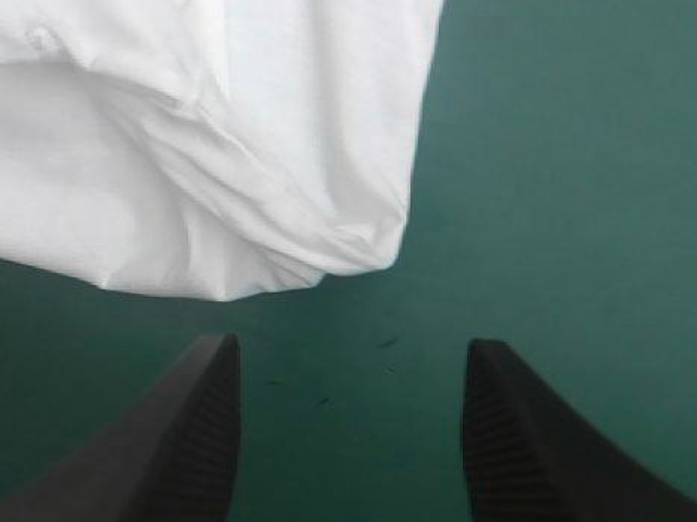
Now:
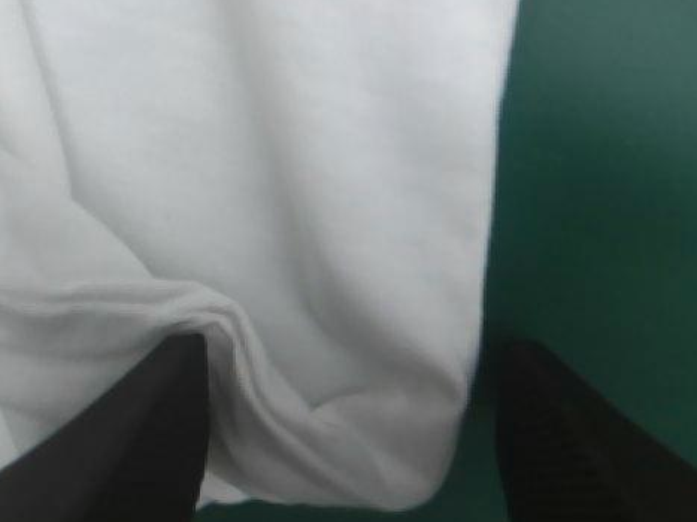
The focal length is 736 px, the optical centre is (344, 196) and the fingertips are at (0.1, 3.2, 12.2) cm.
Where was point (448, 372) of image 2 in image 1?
[396, 207]
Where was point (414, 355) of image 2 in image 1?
[379, 196]
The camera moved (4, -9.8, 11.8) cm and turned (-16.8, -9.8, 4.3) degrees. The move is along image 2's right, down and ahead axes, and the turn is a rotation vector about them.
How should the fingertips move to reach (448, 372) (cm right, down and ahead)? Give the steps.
Same point in image 1: (396, 207)
Lens distortion: small
Corrected for the turn = (396, 207) rotated by (16.8, 9.8, -4.3) degrees = (523, -27)
Shift in y = -27 - 372 = -399 px
Pixels from centre = -27 - 196 = -223 px
Depth = (focal length * move down - pixels from centre * move ahead) / shift = (736 * (-9.8) - (-223) * 11.8) / (-399) = (-7212.8 - (-2631.4)) / (-399) = -4581.4 / (-399) = 11.5 cm
Right of the camera = (x - centre x) * depth / focal length = (448 - 344) * 11.5 / 736 = 1.6 cm
Down from the camera = (y - centre y) * depth / focal length = (372 - 196) * 11.5 / 736 = 2.8 cm
Offset = (right, down, depth) - fingertips = (1.6, 2.8, 11.5) - (0.1, 3.2, 12.2) = (1.5, -0.4, -0.7) cm
If I closed now, would that point be between the fingertips? yes
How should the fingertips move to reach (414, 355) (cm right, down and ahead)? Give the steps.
Same point in image 1: (379, 196)
Lens distortion: small
Corrected for the turn = (379, 196) rotated by (16.8, 9.8, -4.3) degrees = (504, -37)
Shift in y = -37 - 355 = -392 px
Pixels from centre = -37 - 196 = -233 px
Depth = (focal length * move down - pixels from centre * move ahead) / shift = (736 * (-9.8) - (-233) * 11.8) / (-392) = (-7212.8 - (-2749.4)) / (-392) = -4463.4 / (-392) = 11.4 cm
Right of the camera = (x - centre x) * depth / focal length = (414 - 344) * 11.4 / 736 = 1.1 cm
Down from the camera = (y - centre y) * depth / focal length = (355 - 196) * 11.4 / 736 = 2.5 cm
Offset = (right, down, depth) - fingertips = (1.1, 2.5, 11.4) - (0.1, 3.2, 12.2) = (1.0, -0.7, -0.8) cm
If I closed now, would that point be between the fingertips? maybe
